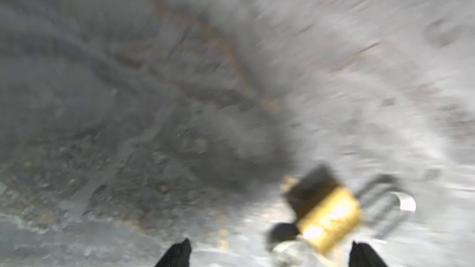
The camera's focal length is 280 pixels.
The axial distance from the jaws to the small brass padlock seen at (325, 214) is 25 millimetres.
In this image, the small brass padlock seen at (325, 214) sits on the gripper's right.
